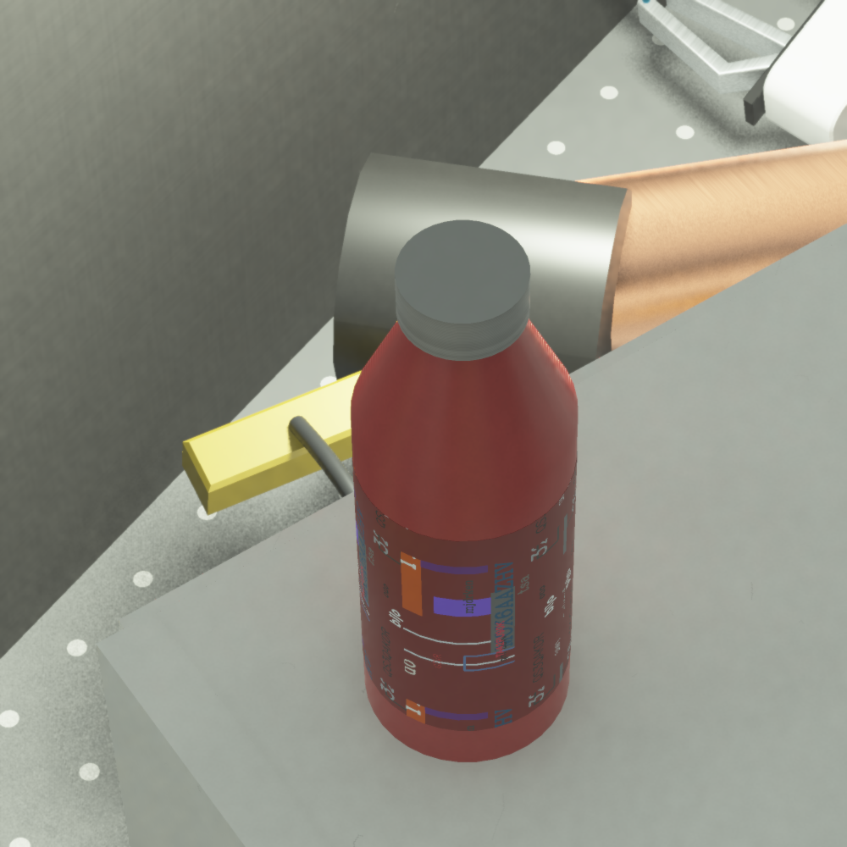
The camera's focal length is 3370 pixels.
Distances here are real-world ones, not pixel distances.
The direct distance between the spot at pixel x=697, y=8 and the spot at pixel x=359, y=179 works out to 0.4 m.
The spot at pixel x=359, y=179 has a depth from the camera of 1.4 m.
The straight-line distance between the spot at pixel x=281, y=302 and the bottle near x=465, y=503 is 0.9 m.
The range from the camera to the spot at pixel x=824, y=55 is 1.7 m.
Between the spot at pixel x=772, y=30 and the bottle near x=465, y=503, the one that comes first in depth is the bottle near x=465, y=503.
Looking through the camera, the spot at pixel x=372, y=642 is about 0.8 m away.
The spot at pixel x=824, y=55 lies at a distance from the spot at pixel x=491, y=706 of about 0.9 m.
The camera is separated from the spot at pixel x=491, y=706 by 0.8 m.
